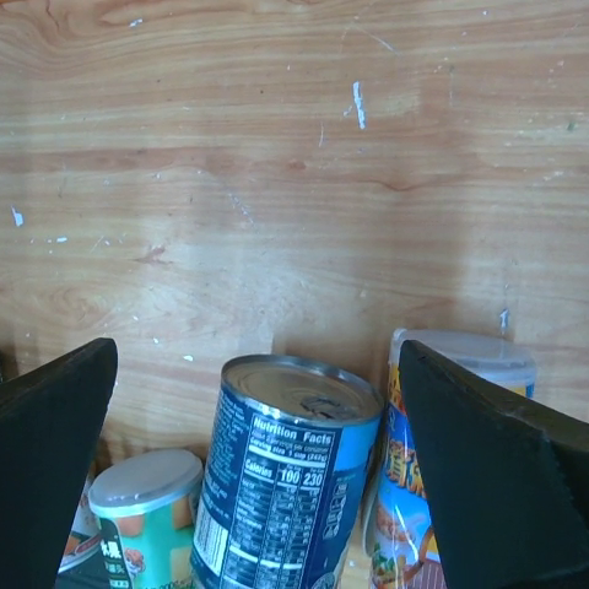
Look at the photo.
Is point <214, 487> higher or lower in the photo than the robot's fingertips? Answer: Point <214, 487> is lower in the photo.
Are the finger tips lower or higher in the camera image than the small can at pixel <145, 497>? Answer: In the camera image, the finger tips appear higher than the small can at pixel <145, 497>.
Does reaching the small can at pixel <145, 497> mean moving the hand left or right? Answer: For the small can at pixel <145, 497>, it's left.
